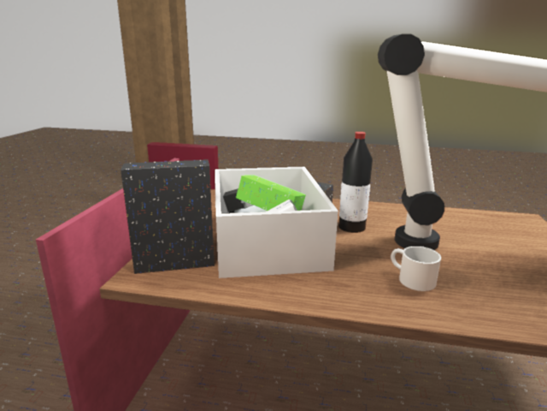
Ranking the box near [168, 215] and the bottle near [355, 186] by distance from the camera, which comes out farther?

the bottle

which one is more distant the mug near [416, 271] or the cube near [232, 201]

the cube

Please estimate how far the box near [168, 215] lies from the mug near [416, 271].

61.8 centimeters

